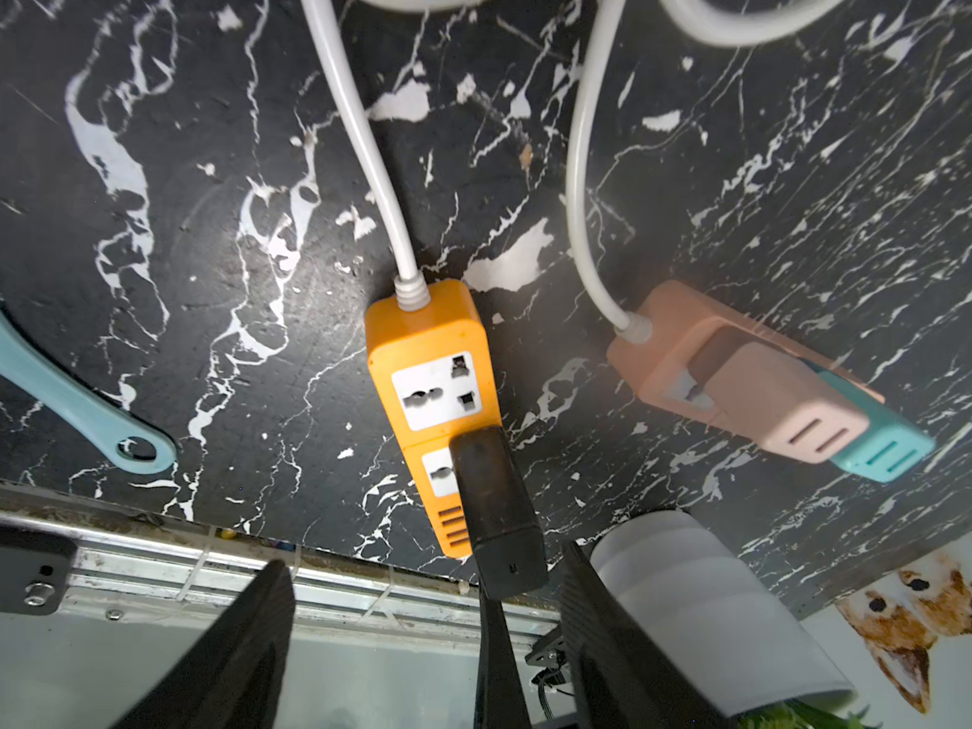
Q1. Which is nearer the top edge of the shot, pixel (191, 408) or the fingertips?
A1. Pixel (191, 408)

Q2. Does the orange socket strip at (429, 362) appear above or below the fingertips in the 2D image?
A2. Above

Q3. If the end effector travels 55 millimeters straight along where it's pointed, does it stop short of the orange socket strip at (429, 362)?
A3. Yep

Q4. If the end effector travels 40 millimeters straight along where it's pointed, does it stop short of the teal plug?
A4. Yep

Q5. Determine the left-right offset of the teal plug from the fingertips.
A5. 185 millimeters to the right

